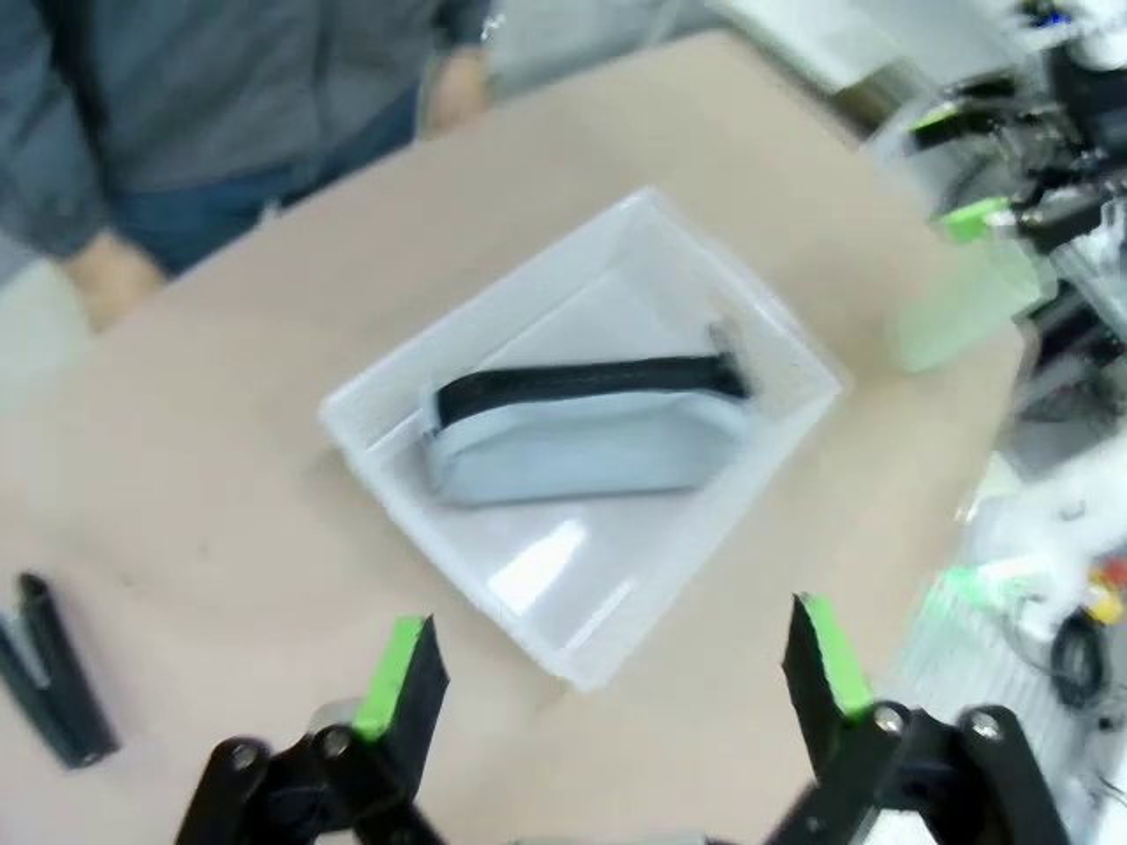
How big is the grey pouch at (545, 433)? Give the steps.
Physical span ≈ 19.6 cm
Edge pixels: (424, 442), (751, 418)
Span in the image = √((751 - 424)² + (442 - 418)²) = 328 px
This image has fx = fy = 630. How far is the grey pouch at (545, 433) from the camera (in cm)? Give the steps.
Depth = focal length · physical span / span in the image = 630 · 19.6 / 328 = 37.6 cm
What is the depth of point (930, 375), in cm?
60.8
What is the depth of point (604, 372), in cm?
34.4
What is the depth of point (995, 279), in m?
0.461
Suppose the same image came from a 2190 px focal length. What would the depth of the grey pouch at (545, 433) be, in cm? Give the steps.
Depth = focal length · physical span / span in the image = 2190 · 19.6 / 328 = 130.9 cm
